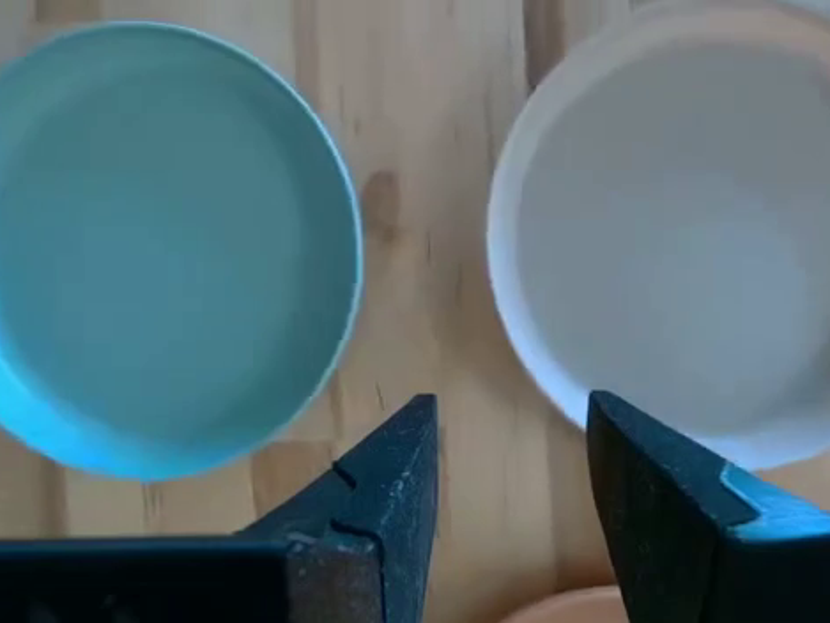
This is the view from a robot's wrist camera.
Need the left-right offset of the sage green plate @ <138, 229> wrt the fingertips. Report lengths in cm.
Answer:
15.3 cm to the left.
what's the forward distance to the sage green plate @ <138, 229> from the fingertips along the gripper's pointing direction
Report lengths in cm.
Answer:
About 15.2 cm.
